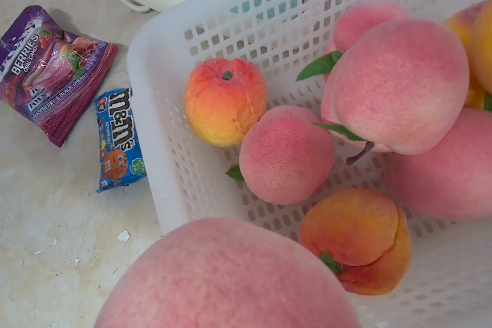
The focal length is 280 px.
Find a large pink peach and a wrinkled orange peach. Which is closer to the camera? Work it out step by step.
Large pink peach: at (287, 155), depth ~ 20.1 cm
Wrinkled orange peach: at (355, 228), depth ~ 18.0 cm
Compare the depths: 18.0 < 20.1
Closer: wrinkled orange peach
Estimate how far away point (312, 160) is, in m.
0.20
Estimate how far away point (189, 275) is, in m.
0.07
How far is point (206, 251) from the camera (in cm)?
7.1
